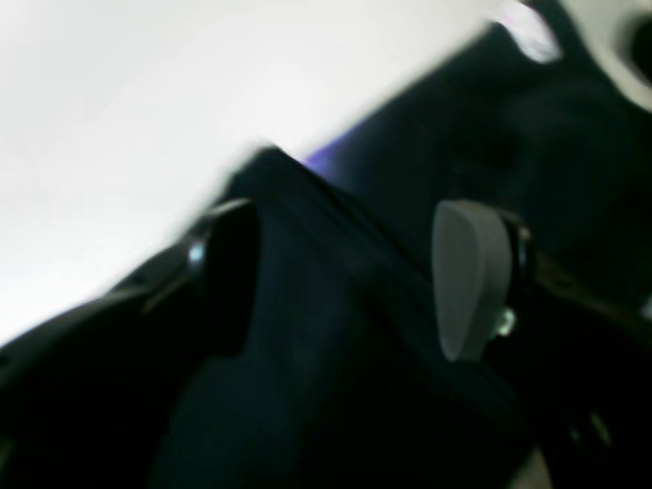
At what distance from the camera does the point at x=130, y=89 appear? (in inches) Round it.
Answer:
9 in
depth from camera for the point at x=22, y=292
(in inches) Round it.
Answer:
7 in
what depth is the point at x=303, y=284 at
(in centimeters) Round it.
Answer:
19 cm
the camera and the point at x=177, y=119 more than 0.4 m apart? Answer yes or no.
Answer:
no
